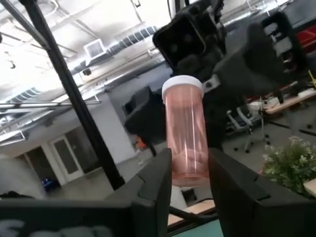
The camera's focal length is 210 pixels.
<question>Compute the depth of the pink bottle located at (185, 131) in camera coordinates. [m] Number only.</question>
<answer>0.109</answer>
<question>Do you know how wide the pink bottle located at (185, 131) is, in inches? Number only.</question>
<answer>0.8</answer>
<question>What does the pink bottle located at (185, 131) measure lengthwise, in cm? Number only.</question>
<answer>6.4</answer>
